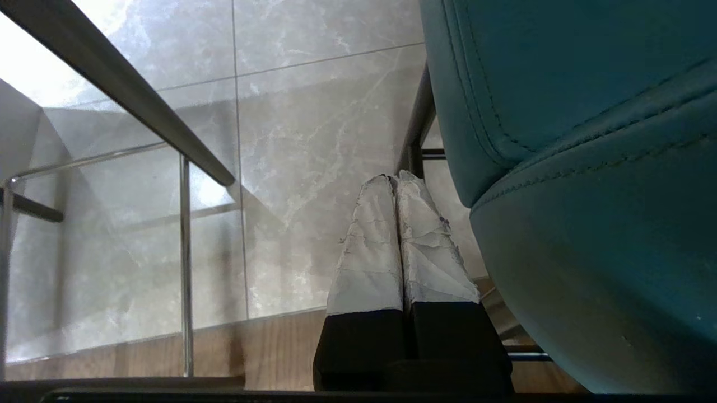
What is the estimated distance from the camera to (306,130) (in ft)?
2.753

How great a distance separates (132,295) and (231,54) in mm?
627

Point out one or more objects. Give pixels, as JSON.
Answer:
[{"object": "teal stool", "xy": [588, 196]}]

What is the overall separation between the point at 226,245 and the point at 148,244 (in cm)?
16.7

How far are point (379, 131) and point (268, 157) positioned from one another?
25.8cm

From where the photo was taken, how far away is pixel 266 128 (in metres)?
0.848

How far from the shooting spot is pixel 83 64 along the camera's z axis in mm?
408

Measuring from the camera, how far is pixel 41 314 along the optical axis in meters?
0.711

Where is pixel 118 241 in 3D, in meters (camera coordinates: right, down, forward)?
(-0.505, 0.074, 0.759)

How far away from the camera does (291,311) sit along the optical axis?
0.691 metres

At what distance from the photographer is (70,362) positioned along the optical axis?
675 millimetres

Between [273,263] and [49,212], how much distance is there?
0.493m

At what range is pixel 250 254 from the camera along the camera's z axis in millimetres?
737

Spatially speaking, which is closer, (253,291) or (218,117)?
(253,291)

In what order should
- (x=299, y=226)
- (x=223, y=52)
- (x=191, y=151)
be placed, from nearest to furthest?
(x=191, y=151), (x=299, y=226), (x=223, y=52)

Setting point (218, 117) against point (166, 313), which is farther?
point (218, 117)

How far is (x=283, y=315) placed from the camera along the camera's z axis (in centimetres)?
69.0

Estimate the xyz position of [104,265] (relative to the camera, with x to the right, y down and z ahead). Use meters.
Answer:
(-0.522, 0.121, 0.741)
